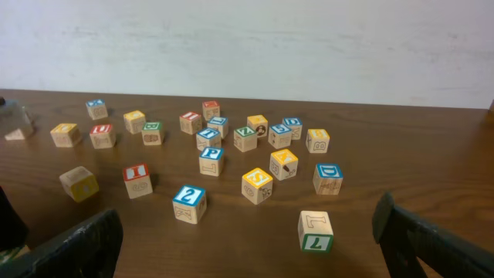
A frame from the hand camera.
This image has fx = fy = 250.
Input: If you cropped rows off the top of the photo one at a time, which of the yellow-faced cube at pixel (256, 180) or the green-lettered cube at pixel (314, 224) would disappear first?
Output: the yellow-faced cube
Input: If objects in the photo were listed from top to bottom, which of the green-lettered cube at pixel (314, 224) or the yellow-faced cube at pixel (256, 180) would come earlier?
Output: the yellow-faced cube
